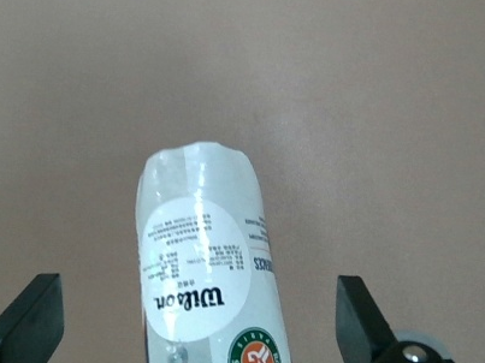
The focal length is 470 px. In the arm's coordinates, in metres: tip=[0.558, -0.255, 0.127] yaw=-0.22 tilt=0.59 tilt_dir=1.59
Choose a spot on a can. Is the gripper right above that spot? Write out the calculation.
Can: pixel (207, 284)
Going straight down, the gripper lands at: (224, 316)
Offset right in the picture ~ -0.007 m
Offset up in the picture ~ 0.014 m
Picture right, in the arm's axes = (cos(yaw), sin(yaw)) = (cos(-0.22), sin(-0.22)) = (0.976, -0.218)
Picture up, in the arm's axes = (-sin(yaw), cos(yaw)) = (0.218, 0.976)
Move = offset right * picture right + offset up * picture up = -0.007 * (0.976, -0.218) + 0.014 * (0.218, 0.976) = (-0.004, 0.015) m
Target = tip + move = (0.558, -0.255) + (-0.004, 0.015) = (0.554, -0.240) m
Distance to move = sqrt((-0.004)**2 + 0.015**2) = 0.016 m
Lined up (within 0.02 m)? 0.016 < 0.02, so yes
